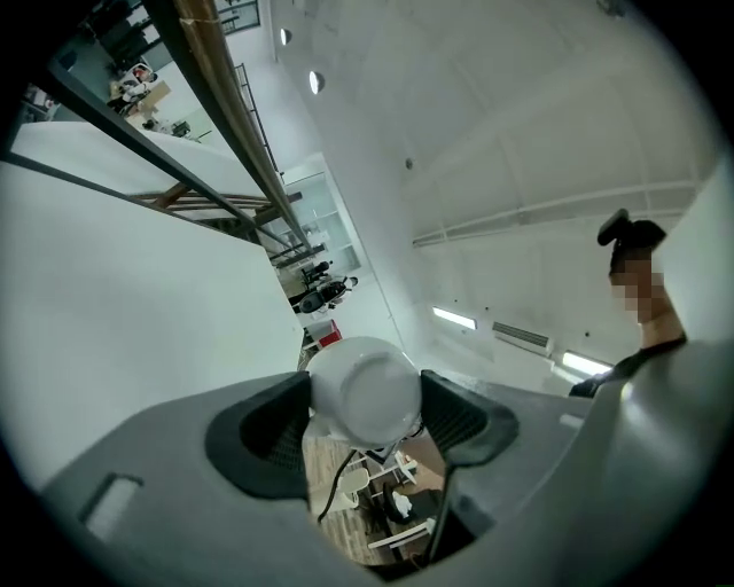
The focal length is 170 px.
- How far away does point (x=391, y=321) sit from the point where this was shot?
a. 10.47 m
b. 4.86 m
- b
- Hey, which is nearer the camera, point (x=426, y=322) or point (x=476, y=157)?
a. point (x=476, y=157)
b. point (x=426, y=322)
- a
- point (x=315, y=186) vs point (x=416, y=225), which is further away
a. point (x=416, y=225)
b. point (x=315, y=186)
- b
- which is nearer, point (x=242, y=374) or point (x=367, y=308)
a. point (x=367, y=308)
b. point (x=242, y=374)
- b
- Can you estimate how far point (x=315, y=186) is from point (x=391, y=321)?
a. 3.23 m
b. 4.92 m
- b
